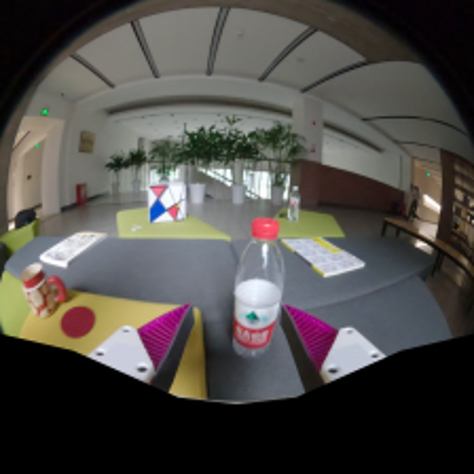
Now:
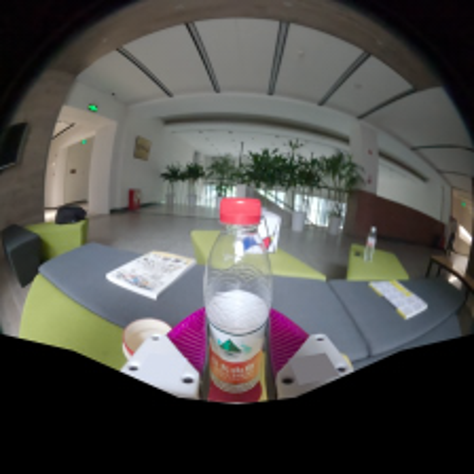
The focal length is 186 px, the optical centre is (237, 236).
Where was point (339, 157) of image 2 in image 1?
[279, 129]
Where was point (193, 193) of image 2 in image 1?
[137, 179]
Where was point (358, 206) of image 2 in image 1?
[302, 175]
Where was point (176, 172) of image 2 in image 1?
[120, 161]
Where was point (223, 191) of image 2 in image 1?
[166, 174]
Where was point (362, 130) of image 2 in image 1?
[306, 102]
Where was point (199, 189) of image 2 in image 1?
[143, 174]
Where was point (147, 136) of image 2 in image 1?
[91, 129]
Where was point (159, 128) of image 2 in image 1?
[103, 119]
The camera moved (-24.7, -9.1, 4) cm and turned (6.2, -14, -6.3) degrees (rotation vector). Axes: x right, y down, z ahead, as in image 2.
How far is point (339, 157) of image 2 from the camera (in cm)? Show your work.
In image 1: (279, 129)
Lens distortion: too large to triangulate
Depth ≈ 339.0 cm
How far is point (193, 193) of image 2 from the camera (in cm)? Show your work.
In image 1: (137, 179)
Lens distortion: too large to triangulate
Depth ≈ 652.9 cm
